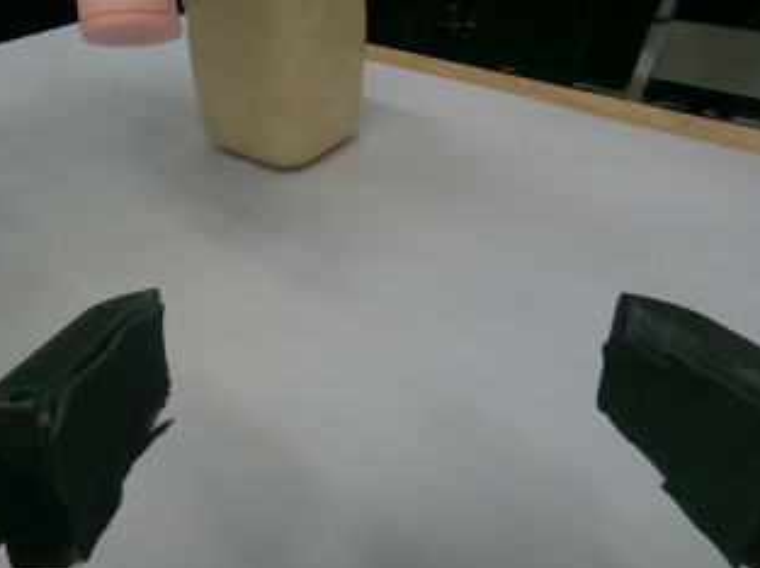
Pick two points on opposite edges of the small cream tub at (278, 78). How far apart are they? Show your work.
Real size ~ 9.9 cm
Opposite edges: (195, 84), (363, 84)
Apparent size = 363 - 195 = 168 px
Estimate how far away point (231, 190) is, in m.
0.303
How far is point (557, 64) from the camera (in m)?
1.591
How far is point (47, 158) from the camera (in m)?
0.334
